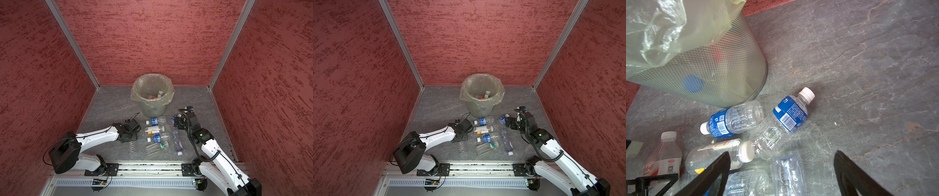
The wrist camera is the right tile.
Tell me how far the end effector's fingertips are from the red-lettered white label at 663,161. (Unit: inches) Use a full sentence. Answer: From the end effector fingertips to the red-lettered white label at 663,161 it is 15.5 inches.
